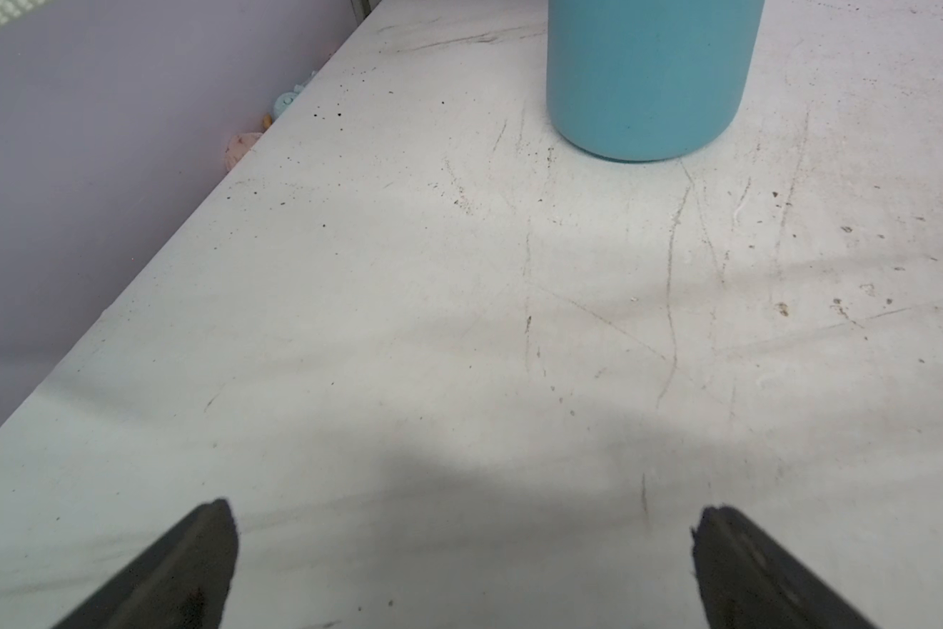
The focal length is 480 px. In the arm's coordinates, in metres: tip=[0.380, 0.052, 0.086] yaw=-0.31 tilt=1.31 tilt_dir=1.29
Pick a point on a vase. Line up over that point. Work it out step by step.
Vase: at (649, 3)
Spot straight below the gripper: (497, 620)
Gap right in the picture ≈ 0.076 m
Gap up in the picture ≈ 0.169 m
Picture right, in the arm's axes = (cos(yaw), sin(yaw)) = (cos(-0.31), sin(-0.31)) = (0.952, -0.305)
Picture up, in the arm's axes = (-sin(yaw), cos(yaw)) = (0.305, 0.952)
Move = gap right × picture right + gap up × picture up = 0.076 × (0.952, -0.305) + 0.169 × (0.305, 0.952) = (0.124, 0.138) m
Goal = tip + move = (0.380, 0.052) + (0.124, 0.138) = (0.504, 0.190) m
Length of the move = √(0.124² + 0.138²) = 0.186 m
Lined up to begin with (within 0.02 m)? 0.186 ≥ 0.02, so no
